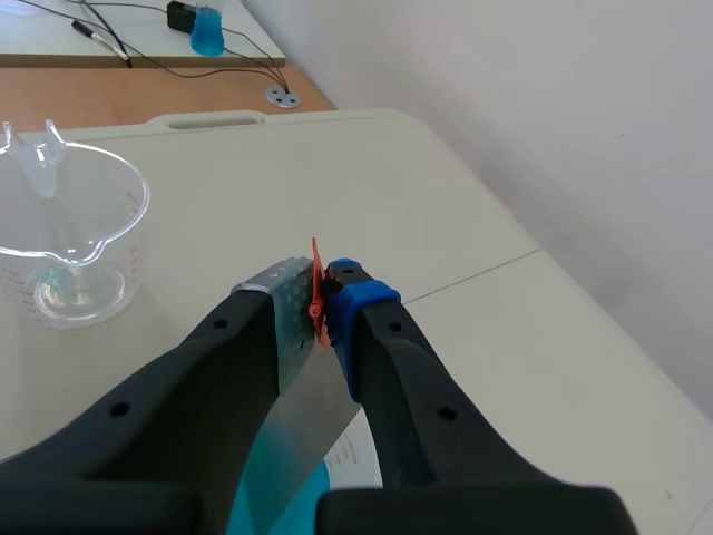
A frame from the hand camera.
* **the spot at x=591, y=116 compared to the spot at x=556, y=375, nearer:** spot at x=556, y=375
* **the spot at x=545, y=35 observed depth (cm):** 55.9
* **the spot at x=654, y=381 ↔ the spot at x=621, y=114 distance (cm):** 31.2
* **the spot at x=654, y=381 depth (from camera) (cm):** 40.0
* **depth at the spot at x=361, y=106 (cm):** 88.4
* **the spot at x=621, y=114 depth (cm):** 51.4
* **the spot at x=484, y=282 camera range (cm):** 41.7
* **Euclidean distance the spot at x=361, y=106 to the spot at x=591, y=116 (cm):** 46.8
